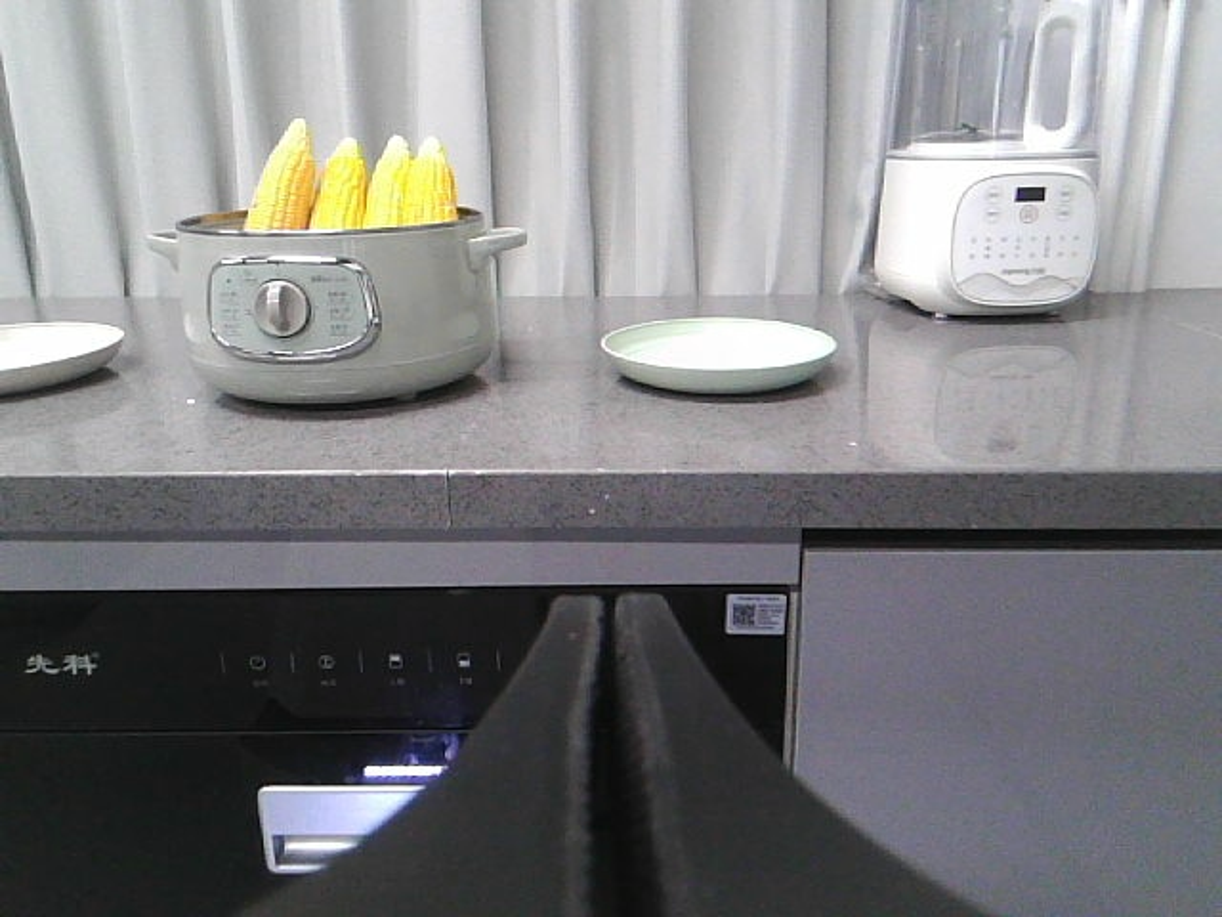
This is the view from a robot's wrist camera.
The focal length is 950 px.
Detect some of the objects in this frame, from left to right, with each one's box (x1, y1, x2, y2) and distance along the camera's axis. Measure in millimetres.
white plate: [0, 321, 124, 395], 876 mm
gray curtain: [0, 0, 1188, 296], 1149 mm
black built-in oven: [0, 583, 794, 915], 683 mm
gray cooking pot: [147, 208, 527, 403], 698 mm
yellow corn cob: [246, 118, 315, 229], 805 mm
yellow corn cob: [309, 138, 367, 229], 824 mm
yellow corn cob: [363, 134, 412, 227], 820 mm
yellow corn cob: [407, 136, 456, 225], 796 mm
white plate: [601, 317, 836, 394], 855 mm
white blender: [874, 0, 1106, 315], 949 mm

